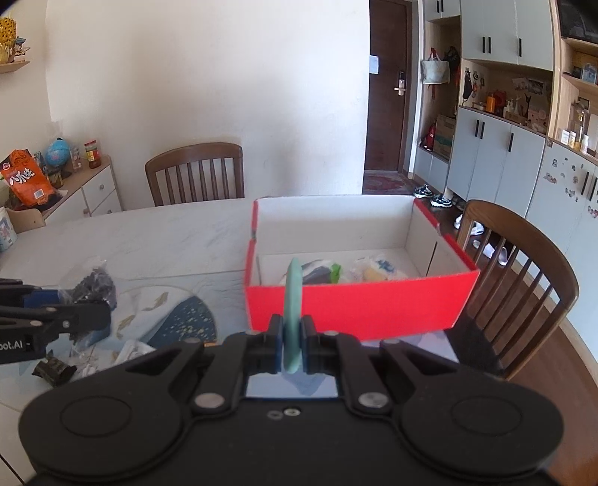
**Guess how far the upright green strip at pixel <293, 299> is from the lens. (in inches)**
~5.1 in

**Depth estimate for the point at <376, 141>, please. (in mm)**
~2817 mm

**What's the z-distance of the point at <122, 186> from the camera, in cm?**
~121.2 cm

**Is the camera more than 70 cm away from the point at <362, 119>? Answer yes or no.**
yes

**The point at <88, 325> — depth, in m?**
~0.137 m

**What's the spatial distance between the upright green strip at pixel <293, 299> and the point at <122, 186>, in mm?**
~1439 mm

